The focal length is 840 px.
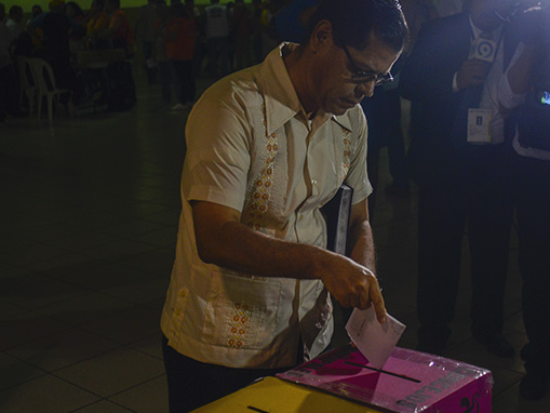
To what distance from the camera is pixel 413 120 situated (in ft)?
12.0

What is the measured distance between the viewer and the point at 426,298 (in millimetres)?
3565

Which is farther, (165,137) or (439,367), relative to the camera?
(165,137)

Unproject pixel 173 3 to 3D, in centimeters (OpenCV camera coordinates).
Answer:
(-153, -307, 1289)

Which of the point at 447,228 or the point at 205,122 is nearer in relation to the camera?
the point at 205,122

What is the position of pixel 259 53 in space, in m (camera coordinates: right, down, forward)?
(-0.30, -3.11, 17.19)

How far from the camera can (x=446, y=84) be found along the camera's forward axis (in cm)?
337

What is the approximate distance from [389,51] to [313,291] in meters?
0.51

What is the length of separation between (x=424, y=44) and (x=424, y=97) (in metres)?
0.21

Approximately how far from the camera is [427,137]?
347 cm

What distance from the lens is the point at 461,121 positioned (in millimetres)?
3312

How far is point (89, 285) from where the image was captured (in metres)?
4.65

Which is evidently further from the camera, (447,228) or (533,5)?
(447,228)

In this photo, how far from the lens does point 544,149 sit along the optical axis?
9.77 ft

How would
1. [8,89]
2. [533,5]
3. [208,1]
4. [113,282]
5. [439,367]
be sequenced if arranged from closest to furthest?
[439,367] < [533,5] < [113,282] < [8,89] < [208,1]

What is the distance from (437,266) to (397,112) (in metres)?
3.06

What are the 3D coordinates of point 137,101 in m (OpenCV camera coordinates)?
(-2.22, -1.71, 13.83)

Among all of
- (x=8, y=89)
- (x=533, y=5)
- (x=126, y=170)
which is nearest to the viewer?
(x=533, y=5)

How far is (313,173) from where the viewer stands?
5.38ft

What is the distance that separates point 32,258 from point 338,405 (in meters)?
4.27

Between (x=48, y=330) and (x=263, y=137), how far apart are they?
277 cm

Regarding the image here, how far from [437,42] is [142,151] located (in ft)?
19.5

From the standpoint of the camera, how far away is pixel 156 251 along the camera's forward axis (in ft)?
17.4
